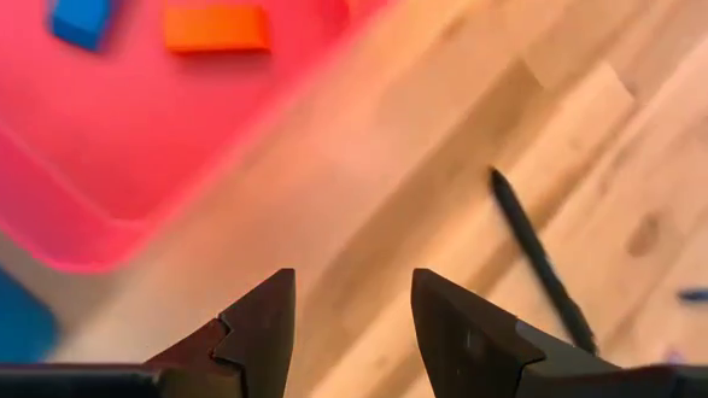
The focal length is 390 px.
If you numbered the red-orange eraser at (x=218, y=28) and the blue eraser at (x=79, y=18) from left to right, which would get number 1: the blue eraser at (x=79, y=18) or the red-orange eraser at (x=218, y=28)? The blue eraser
Of the blue eraser at (x=79, y=18) and the red-orange eraser at (x=218, y=28), how many sit further left in the photo than the red-orange eraser at (x=218, y=28): none or one? One
